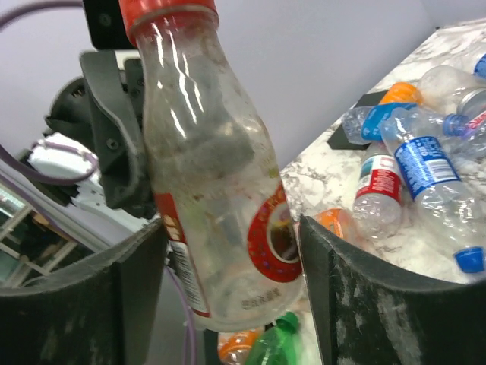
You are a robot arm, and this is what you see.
How much lateral travel brings the tool tip in line with the bottle @ (218, 189)? No need to be exact. Tell me briefly.
=> Something like 5 mm left.
Along the gripper's pointing direction, how far is the fingertip plane from the label @ (426, 166)? No need to be exact. Answer in a sentence.
=> I'd say 169 mm.
can u tell if the label @ (426, 166) is left or right of gripper
Tell me briefly.
=> My answer: right.
